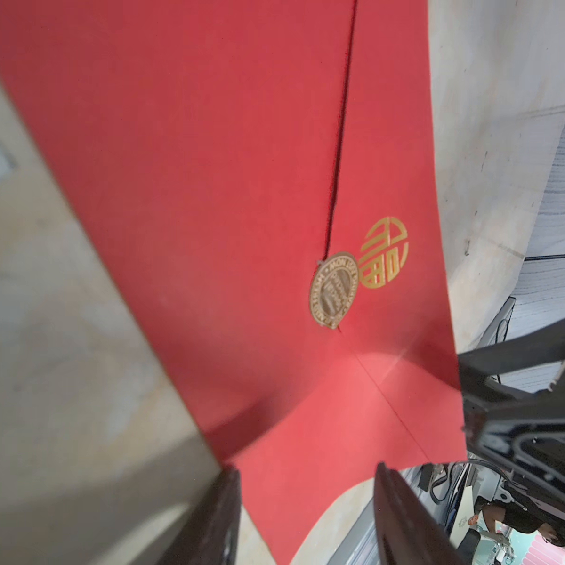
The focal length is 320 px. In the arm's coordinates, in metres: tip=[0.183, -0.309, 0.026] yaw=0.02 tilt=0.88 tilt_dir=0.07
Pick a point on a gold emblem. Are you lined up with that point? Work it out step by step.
Gold emblem: at (334, 287)
Going straight down, the gripper lands at: (269, 454)
Offset right in the image ≈ 0.029 m
Offset up in the image ≈ 0.046 m
Image right, in the arm's axes = (cos(yaw), sin(yaw)) = (cos(0.02), sin(0.02)) = (1.000, 0.020)
Image up, in the arm's axes = (-sin(yaw), cos(yaw)) = (-0.020, 1.000)
Move = offset right · image right + offset up · image up = 0.029 · (1.000, 0.020) + 0.046 · (-0.020, 1.000) = (0.028, 0.047) m
Target = tip + move = (0.183, -0.309) + (0.028, 0.047) = (0.211, -0.262) m
Length of the move = √(0.028² + 0.047²) = 0.055 m
Lined up (within 0.02 m)? 0.055 ≥ 0.02, so no
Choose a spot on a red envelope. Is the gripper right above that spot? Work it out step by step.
Red envelope: at (196, 118)
Going straight down, the gripper lands at: (269, 454)
Offset right in the image ≈ -0.014 m
Offset up in the image ≈ 0.089 m
Image right, in the arm's axes = (cos(yaw), sin(yaw)) = (cos(0.02), sin(0.02)) = (1.000, 0.020)
Image up, in the arm's axes = (-sin(yaw), cos(yaw)) = (-0.020, 1.000)
Move = offset right · image right + offset up · image up = -0.014 · (1.000, 0.020) + 0.089 · (-0.020, 1.000) = (-0.016, 0.089) m
Target = tip + move = (0.183, -0.309) + (-0.016, 0.089) = (0.167, -0.220) m
Length of the move = √((-0.016)² + 0.089²) = 0.090 m
Lined up (within 0.02 m)? 0.090 ≥ 0.02, so no
